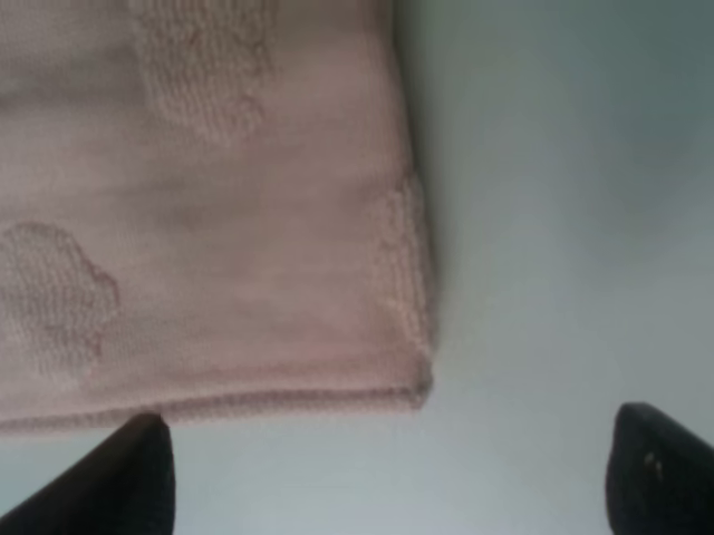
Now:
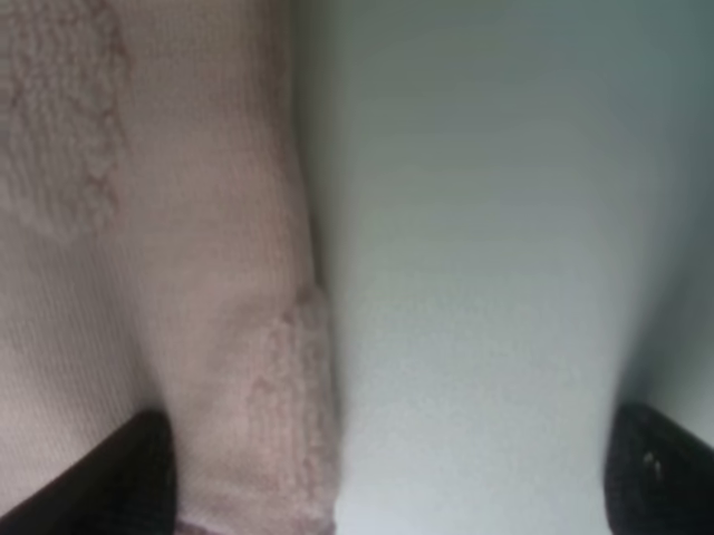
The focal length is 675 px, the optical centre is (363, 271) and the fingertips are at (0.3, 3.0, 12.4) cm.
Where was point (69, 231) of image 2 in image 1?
[230, 137]
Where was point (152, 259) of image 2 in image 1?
[292, 153]
